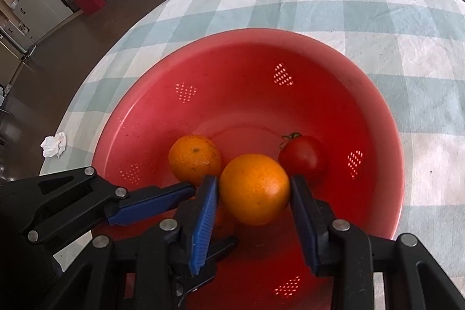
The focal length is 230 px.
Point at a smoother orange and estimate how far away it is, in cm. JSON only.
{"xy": [253, 184], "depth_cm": 10.8}
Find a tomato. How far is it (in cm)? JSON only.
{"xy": [302, 155], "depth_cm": 13.7}
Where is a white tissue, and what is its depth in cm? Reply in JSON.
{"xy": [54, 145], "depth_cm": 24.1}
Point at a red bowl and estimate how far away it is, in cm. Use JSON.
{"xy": [242, 88], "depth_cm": 18.3}
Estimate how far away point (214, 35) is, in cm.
16.8
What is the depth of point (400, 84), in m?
0.165
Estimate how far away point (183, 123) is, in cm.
19.2
